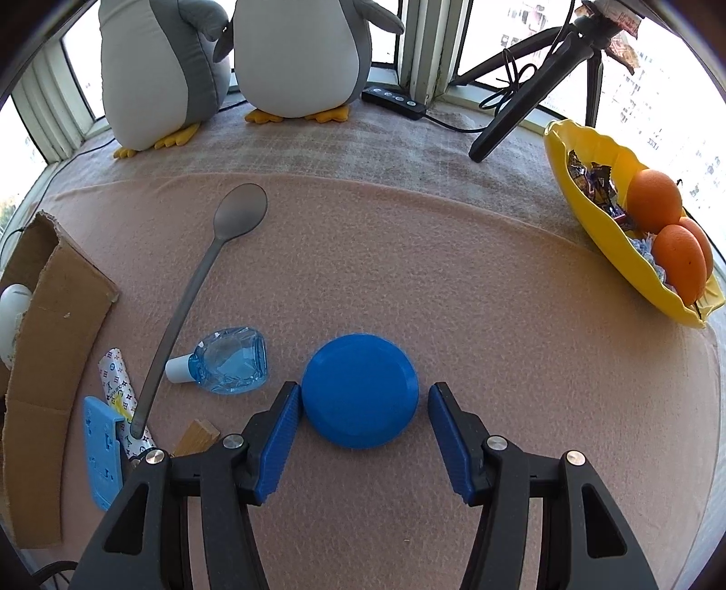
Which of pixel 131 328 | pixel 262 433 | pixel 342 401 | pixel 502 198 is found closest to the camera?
pixel 262 433

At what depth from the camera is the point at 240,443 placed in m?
0.07

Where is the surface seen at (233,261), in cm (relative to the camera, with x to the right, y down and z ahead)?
(-7.7, -3.1, 14.9)

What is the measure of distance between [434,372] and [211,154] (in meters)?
0.25

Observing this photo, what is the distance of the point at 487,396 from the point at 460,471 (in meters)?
0.06

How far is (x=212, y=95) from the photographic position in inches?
7.42

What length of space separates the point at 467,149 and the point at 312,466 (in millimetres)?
253

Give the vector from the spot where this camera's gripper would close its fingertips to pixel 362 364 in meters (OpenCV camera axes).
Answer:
(-0.002, -0.017, -0.016)

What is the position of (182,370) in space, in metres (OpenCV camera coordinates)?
(-0.088, 0.027, 0.114)

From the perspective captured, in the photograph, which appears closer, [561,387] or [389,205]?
[561,387]

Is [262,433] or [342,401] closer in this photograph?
[262,433]

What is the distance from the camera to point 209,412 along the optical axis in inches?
4.63

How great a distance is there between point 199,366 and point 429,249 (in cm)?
13.6

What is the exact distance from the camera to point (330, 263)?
14.9 centimetres

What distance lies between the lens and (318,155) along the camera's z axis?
0.620ft

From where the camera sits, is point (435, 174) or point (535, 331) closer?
point (535, 331)

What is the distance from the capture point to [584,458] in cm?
5.8

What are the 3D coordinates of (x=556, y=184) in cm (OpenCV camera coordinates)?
(17.8, -12.1, 19.3)

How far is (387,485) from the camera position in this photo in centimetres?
10.8

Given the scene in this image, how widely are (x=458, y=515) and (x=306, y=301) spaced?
0.431 ft

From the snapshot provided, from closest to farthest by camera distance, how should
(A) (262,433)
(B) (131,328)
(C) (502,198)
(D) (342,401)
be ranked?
(A) (262,433) → (D) (342,401) → (B) (131,328) → (C) (502,198)

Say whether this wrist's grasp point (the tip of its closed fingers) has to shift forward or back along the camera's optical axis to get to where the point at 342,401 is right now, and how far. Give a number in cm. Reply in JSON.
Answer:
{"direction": "back", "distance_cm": 2.1}

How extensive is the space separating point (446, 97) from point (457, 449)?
0.32 meters

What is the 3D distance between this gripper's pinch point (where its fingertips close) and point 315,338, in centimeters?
3.5

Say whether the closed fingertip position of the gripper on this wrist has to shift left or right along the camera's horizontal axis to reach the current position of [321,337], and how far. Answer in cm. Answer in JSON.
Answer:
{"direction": "left", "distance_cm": 2.2}

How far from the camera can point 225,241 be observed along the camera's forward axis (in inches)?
6.03

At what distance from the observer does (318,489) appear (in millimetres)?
107
